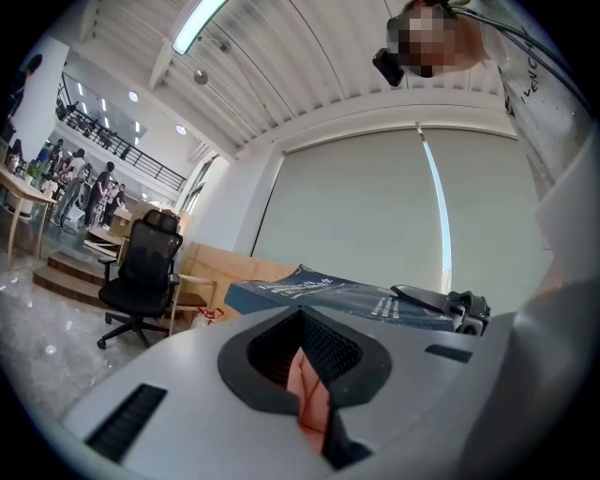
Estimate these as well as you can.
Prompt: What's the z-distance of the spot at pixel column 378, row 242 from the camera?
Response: 0.91 meters

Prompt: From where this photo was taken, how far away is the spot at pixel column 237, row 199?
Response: 1.67 meters

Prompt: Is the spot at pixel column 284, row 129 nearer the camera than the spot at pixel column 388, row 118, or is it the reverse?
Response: the spot at pixel column 388, row 118

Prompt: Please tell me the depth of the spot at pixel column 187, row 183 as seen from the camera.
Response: 4.98 meters

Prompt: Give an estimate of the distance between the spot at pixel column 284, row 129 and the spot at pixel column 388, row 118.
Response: 1.31 meters

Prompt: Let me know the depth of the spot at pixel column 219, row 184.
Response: 2.25 meters

